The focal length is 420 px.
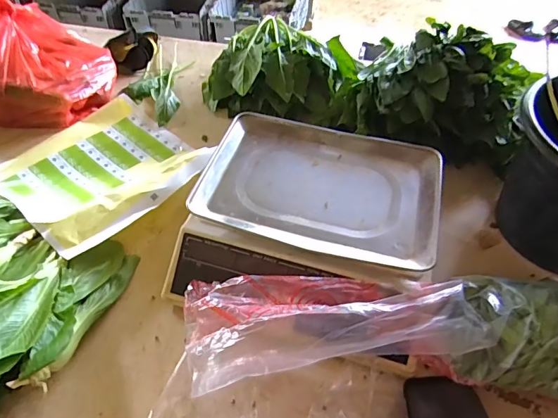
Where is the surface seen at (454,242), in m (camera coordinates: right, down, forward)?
(0.276, 0.053, 0.691)

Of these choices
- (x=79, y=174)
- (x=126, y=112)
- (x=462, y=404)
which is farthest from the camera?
(x=126, y=112)

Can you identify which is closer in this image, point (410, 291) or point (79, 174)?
point (410, 291)

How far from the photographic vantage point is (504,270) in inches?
26.49

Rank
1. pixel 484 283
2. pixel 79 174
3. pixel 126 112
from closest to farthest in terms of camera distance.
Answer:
pixel 484 283
pixel 79 174
pixel 126 112

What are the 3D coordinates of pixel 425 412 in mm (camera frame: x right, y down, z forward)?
(166, 232, 494)

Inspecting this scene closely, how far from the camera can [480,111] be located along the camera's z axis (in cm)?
73.7

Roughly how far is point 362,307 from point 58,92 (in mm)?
693

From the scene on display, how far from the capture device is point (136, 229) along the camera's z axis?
675 mm

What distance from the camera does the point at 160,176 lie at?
686 millimetres

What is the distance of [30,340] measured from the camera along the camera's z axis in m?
0.485

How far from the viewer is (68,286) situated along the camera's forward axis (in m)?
0.557

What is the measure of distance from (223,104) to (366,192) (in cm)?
41.6

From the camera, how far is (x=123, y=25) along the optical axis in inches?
85.60

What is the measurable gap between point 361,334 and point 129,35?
0.912 meters

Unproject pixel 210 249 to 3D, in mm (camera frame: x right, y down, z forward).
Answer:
(-95, 56, 575)

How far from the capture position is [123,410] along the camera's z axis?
49.8cm

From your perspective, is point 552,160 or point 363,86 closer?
point 552,160

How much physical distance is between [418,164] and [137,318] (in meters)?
0.474

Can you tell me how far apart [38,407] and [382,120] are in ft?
2.187

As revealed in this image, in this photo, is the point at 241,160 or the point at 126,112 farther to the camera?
the point at 126,112

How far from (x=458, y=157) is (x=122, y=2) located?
2096 mm

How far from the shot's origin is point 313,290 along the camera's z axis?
0.511 m
